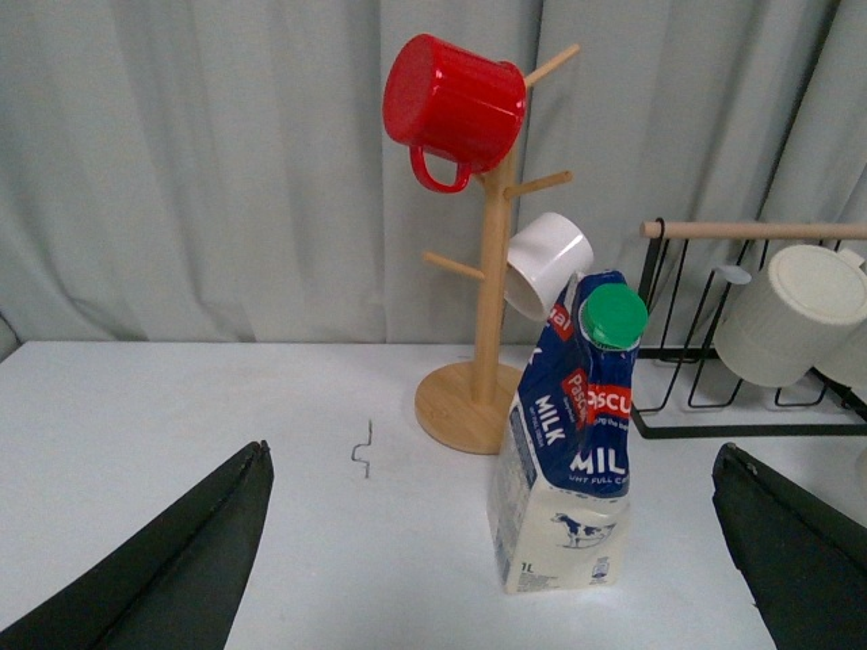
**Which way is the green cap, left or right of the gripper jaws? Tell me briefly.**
right

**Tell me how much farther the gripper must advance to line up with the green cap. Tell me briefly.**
15 centimeters more.

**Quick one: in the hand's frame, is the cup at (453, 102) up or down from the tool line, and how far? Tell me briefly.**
It's 3 centimeters up.

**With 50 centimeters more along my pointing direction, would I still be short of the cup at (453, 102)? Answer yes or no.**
no

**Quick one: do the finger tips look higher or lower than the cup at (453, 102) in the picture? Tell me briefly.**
In the picture, the finger tips appear lower than the cup at (453, 102).

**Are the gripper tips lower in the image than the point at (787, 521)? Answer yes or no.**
No.

